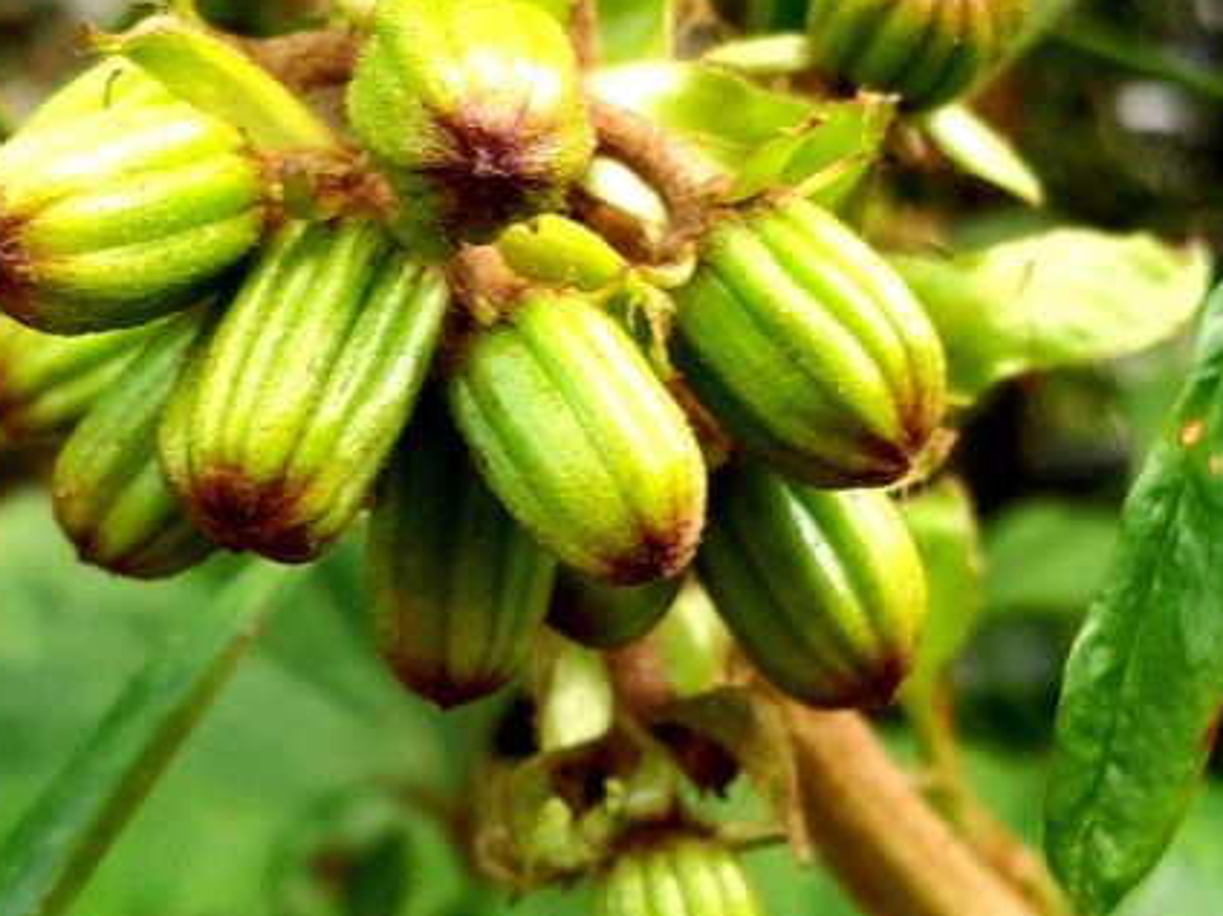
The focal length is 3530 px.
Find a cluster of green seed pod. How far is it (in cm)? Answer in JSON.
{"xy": [504, 281], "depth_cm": 15.6}
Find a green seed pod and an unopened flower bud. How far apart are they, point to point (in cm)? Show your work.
Green seed pod: at (305, 388), depth ≈ 15.2 cm
Unopened flower bud: at (111, 206), depth ≈ 15.4 cm
Offset across the image ≈ 1.2 cm
Depth offset = 15.4 - 15.2 = 0.2 cm
Distance = √(offset across the image² + depth offset²) = √(1.2² + 0.2²) = 1.2 cm
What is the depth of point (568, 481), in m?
0.151
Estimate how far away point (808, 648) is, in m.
0.166
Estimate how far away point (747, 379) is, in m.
0.158
